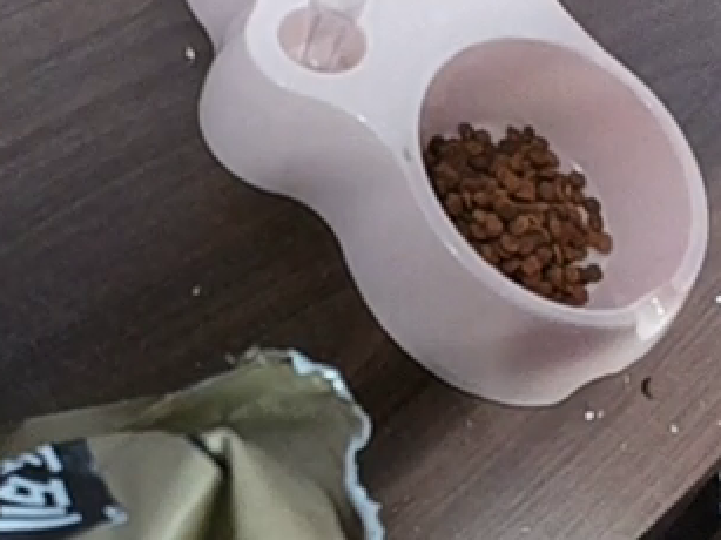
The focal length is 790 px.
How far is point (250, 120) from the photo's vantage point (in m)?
0.296

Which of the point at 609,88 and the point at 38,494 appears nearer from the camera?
the point at 38,494

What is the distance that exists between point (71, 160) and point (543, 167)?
204 millimetres

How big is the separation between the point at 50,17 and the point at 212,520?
0.317 m

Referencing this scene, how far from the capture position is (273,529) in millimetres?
67

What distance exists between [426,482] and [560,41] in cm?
19.2

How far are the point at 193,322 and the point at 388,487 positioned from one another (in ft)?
0.310

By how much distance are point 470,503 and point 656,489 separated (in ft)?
0.287

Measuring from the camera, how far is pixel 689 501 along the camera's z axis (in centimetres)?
16.0

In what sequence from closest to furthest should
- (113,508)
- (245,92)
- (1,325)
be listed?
(113,508)
(1,325)
(245,92)

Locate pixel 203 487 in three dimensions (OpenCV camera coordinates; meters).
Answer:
(-0.015, 0.020, 0.070)

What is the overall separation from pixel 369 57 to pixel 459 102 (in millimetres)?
59

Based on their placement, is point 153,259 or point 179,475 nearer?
point 179,475

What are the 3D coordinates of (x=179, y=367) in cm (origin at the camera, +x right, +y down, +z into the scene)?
(-6.6, 3.5, 28.0)

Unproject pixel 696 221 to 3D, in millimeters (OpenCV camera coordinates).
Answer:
(138, -22, 306)

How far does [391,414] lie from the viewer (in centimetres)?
29.4

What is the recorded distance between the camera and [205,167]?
0.315 meters

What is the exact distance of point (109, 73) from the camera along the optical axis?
12.68 inches

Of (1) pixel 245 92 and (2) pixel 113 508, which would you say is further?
(1) pixel 245 92

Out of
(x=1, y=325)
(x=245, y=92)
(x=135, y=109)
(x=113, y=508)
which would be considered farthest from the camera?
(x=135, y=109)

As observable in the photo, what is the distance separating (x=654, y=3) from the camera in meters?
0.436

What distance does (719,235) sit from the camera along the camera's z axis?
376mm

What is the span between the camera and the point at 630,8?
427 mm
